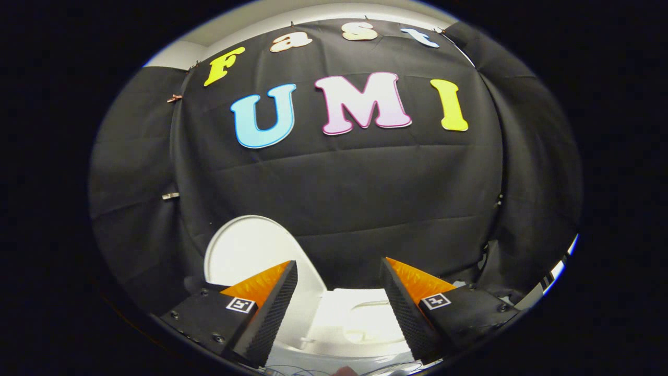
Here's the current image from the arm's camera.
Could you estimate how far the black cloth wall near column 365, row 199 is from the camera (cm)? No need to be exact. Approximately 68cm.
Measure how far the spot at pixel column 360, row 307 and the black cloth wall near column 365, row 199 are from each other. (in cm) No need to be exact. 50cm or so.
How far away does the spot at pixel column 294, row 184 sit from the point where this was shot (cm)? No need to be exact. The spot at pixel column 294, row 184 sits about 68cm away.
